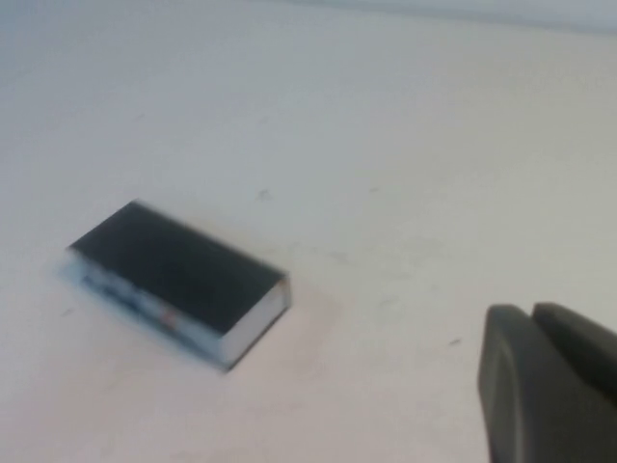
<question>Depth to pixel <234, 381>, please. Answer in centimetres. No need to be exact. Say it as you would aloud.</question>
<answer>forty centimetres</answer>
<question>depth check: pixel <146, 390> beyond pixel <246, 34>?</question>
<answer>no</answer>
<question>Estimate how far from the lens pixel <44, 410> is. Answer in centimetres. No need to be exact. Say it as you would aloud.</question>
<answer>forty centimetres</answer>
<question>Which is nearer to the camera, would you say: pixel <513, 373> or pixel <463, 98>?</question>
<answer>pixel <513, 373></answer>
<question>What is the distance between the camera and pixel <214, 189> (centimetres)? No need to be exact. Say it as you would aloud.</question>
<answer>fifty-six centimetres</answer>
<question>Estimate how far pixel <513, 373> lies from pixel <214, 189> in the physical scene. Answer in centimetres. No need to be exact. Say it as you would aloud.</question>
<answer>forty-nine centimetres</answer>
